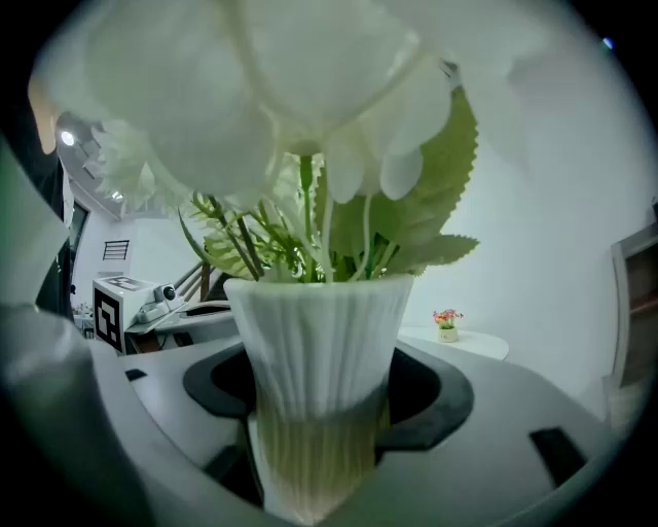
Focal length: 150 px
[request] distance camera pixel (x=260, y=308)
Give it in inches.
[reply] 2.4 in
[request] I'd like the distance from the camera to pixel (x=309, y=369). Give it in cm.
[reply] 6.5 cm
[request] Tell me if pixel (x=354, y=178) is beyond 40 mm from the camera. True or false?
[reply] True
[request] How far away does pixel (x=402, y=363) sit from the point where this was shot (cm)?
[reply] 7.4 cm
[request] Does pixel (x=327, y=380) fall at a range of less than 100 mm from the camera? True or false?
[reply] True
